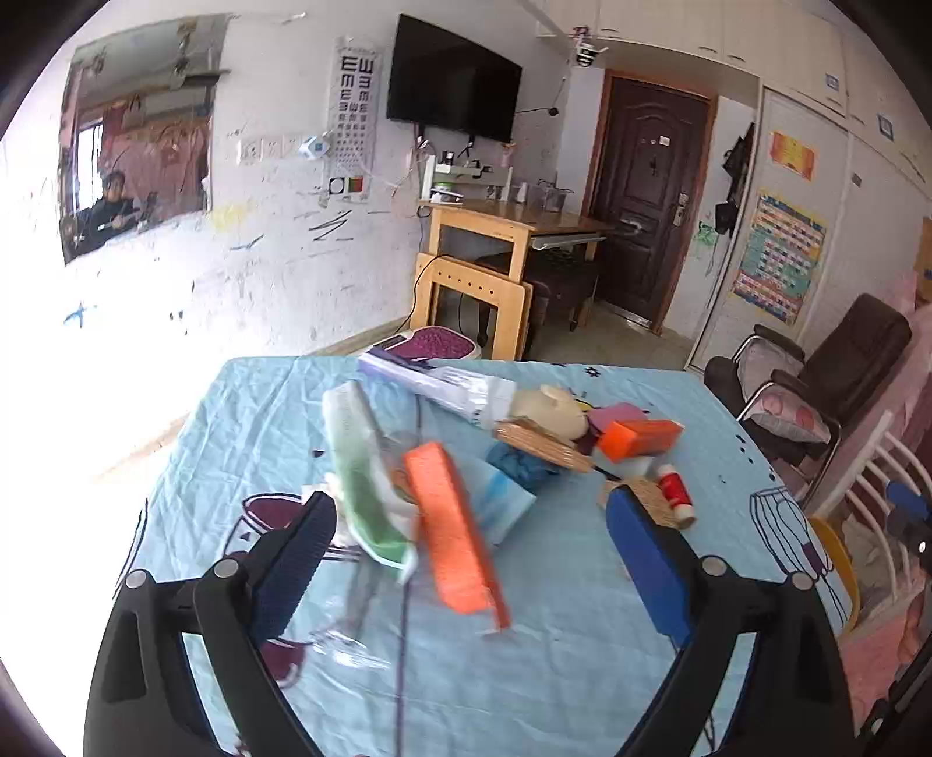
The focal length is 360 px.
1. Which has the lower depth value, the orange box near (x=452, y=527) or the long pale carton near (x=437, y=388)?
The orange box
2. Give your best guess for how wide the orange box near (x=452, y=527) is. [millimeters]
30 millimeters
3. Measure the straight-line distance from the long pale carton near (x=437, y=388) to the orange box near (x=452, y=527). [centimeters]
13.8 centimeters
